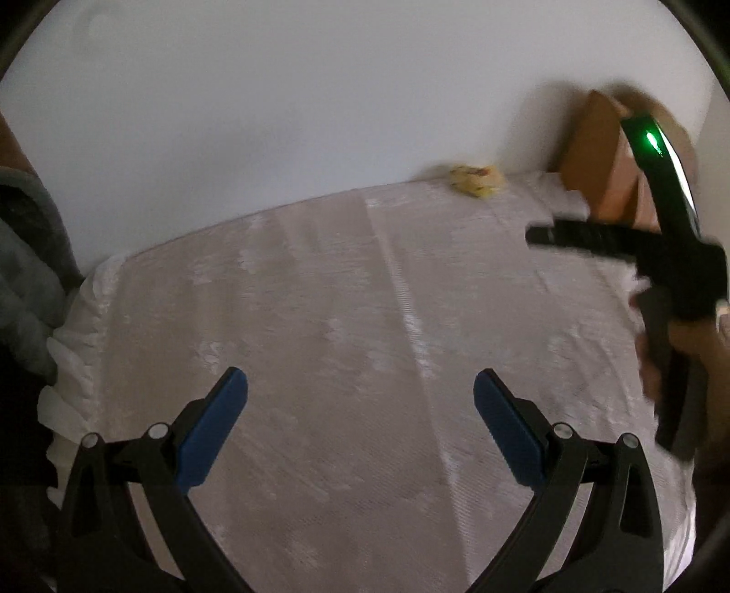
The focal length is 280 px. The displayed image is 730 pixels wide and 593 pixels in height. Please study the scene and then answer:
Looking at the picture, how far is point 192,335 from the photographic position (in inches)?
8.08

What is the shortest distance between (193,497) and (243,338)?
0.440 feet

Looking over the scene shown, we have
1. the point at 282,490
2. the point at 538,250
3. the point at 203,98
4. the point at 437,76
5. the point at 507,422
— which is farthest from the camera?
the point at 538,250

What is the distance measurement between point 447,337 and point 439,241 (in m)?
0.10

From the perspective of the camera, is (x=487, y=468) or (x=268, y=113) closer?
(x=487, y=468)

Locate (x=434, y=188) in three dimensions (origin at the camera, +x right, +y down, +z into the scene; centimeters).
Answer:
(9.1, -13.2, 31.5)

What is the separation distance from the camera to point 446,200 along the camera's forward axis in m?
0.30

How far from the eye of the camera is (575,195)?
12.29 inches

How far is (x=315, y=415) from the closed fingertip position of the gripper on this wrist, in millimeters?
72

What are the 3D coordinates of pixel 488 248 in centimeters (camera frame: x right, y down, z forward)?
(13.3, -5.1, 26.5)

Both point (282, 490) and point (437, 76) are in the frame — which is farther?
point (437, 76)

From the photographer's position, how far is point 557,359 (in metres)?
0.20

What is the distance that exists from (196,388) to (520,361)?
25.8cm

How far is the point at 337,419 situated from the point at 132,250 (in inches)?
11.77

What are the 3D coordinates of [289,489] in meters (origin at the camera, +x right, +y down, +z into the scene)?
(-0.045, 0.125, 0.148)

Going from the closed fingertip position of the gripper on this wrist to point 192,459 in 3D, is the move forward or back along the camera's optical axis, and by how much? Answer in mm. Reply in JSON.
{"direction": "back", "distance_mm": 68}

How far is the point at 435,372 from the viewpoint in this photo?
196 millimetres

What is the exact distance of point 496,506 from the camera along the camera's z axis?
13.6 cm

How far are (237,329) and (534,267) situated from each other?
0.29 metres

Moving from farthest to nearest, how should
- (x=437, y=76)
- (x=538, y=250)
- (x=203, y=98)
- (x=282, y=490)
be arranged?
(x=538, y=250) → (x=437, y=76) → (x=203, y=98) → (x=282, y=490)

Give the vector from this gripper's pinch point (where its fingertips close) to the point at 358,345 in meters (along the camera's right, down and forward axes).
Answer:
(0.000, 0.001, 0.076)

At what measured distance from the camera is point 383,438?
17.0 cm

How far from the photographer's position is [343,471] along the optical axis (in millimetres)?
157

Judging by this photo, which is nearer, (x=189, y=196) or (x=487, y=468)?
(x=487, y=468)

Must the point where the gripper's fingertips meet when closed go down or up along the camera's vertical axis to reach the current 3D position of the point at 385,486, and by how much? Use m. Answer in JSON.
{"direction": "down", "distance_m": 0.087}

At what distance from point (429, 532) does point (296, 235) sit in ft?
0.90

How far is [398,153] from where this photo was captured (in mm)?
283
